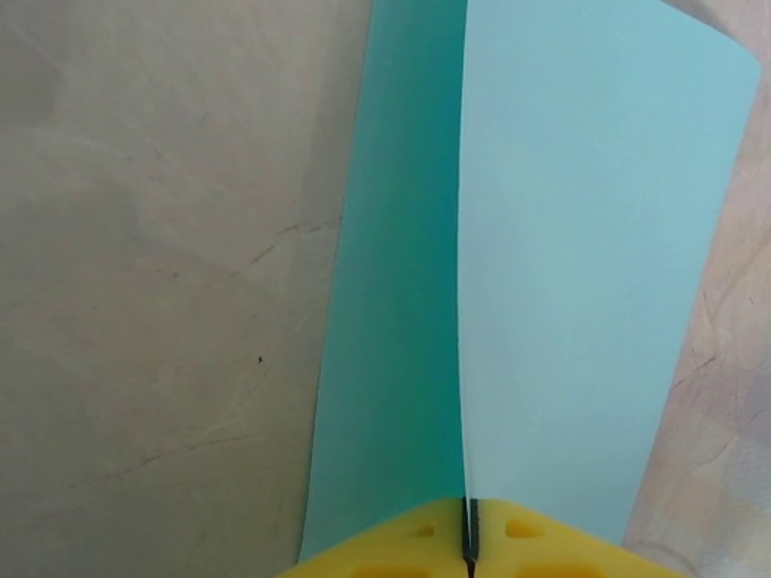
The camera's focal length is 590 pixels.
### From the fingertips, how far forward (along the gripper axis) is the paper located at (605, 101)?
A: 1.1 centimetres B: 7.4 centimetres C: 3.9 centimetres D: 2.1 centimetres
C: 3.9 centimetres

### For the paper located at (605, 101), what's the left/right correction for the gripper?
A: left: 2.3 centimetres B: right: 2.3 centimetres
B: right: 2.3 centimetres

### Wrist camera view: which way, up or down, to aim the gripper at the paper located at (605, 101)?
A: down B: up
B: up

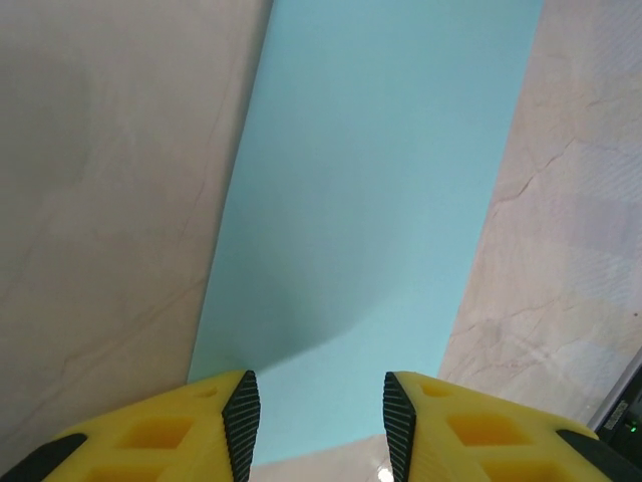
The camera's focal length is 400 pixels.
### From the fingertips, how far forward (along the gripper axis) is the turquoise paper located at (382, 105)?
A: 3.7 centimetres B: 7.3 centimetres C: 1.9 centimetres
A: 3.7 centimetres

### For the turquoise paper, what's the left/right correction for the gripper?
Right: 1.6 centimetres.

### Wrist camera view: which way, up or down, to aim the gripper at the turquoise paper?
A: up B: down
A: up

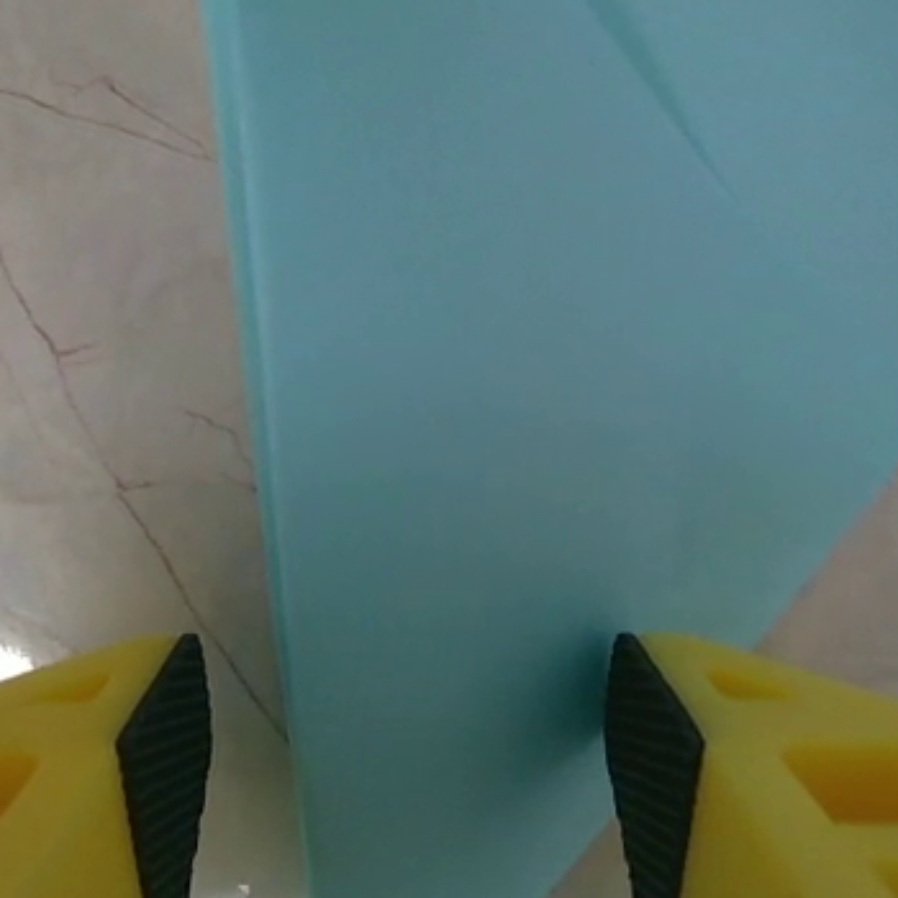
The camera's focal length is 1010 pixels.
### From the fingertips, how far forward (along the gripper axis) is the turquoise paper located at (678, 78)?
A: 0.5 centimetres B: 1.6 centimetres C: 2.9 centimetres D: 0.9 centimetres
C: 2.9 centimetres

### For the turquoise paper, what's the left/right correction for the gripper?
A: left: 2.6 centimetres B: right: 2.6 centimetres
B: right: 2.6 centimetres

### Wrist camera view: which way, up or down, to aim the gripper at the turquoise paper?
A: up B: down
A: up

